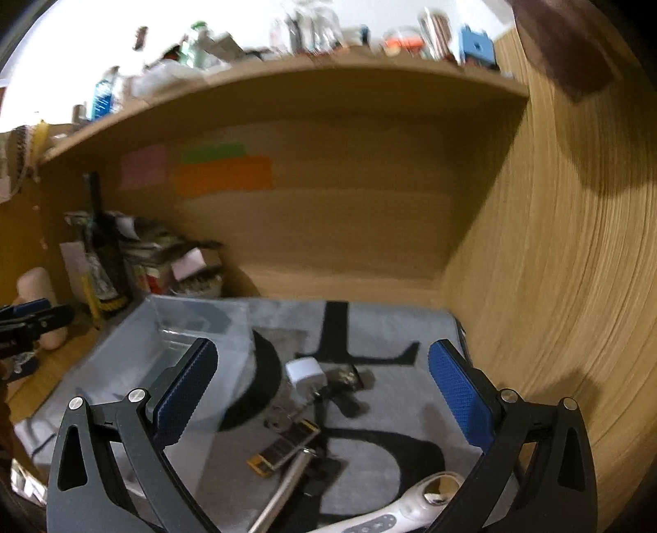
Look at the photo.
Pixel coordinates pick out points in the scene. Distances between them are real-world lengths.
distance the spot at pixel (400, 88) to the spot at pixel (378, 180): 19 cm.
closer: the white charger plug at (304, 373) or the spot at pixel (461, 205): The white charger plug at (304, 373).
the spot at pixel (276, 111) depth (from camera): 32 cm.
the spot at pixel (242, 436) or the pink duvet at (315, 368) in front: No pink duvet in this image.
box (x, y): (197, 320)
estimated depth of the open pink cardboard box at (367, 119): No open pink cardboard box in view.
